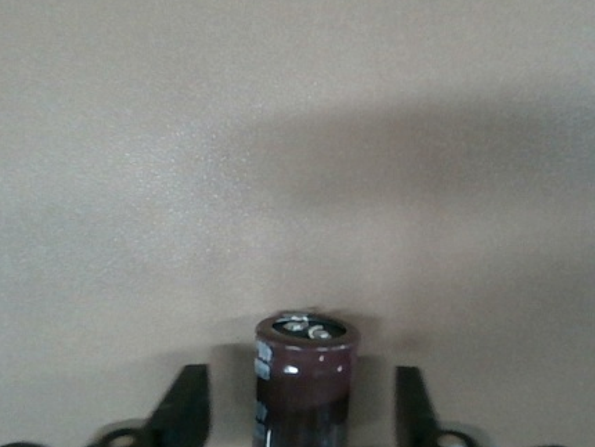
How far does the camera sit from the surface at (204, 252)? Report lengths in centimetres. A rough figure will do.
17 cm
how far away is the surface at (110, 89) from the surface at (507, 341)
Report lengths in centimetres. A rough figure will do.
15 cm
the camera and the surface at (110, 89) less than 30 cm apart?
yes
